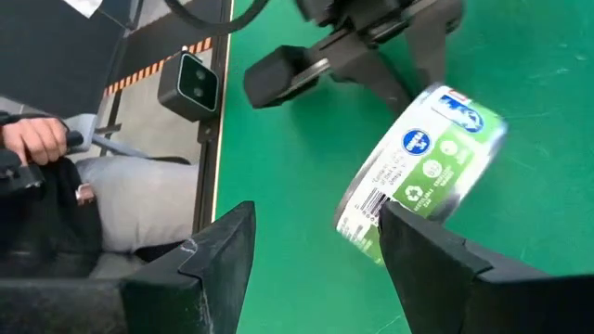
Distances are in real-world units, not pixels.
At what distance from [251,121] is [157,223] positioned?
0.461 meters

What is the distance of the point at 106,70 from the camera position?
1870 mm

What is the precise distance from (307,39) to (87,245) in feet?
1.864

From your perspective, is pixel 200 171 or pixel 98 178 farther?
pixel 98 178

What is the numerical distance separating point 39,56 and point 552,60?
6.955ft

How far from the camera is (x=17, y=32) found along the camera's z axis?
59.26 inches

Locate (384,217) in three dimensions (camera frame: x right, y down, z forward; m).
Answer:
(0.030, 0.018, 0.102)

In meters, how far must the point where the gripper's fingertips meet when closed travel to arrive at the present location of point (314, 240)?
0.100

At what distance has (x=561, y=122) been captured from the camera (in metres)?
0.160

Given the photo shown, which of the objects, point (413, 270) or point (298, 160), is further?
point (298, 160)

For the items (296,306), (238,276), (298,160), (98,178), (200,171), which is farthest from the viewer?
(98,178)

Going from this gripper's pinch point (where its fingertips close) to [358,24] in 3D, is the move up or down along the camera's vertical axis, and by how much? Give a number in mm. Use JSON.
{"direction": "up", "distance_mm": 92}

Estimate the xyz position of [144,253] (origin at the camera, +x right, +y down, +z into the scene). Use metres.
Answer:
(-0.341, 0.199, 0.678)

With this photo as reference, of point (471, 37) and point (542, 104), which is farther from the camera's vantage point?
point (471, 37)

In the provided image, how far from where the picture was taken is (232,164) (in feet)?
0.848

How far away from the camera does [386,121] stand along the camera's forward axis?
206mm

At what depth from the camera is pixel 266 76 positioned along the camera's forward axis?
0.184 meters

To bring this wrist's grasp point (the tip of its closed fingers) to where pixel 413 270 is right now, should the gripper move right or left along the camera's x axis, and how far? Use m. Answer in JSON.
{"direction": "right", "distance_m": 0.022}

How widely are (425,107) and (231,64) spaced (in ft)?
0.734

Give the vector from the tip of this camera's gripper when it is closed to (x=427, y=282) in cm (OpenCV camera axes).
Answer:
(2.3, 1.1, -3.3)

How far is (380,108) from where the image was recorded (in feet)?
0.693

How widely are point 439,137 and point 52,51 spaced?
83.94 inches

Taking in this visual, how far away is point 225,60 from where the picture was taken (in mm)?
304

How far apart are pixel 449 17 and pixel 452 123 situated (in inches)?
2.41

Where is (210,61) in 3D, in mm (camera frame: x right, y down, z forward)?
(-90, -109, 317)

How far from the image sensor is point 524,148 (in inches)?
6.45

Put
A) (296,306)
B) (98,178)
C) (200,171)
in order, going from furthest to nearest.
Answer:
(98,178), (200,171), (296,306)
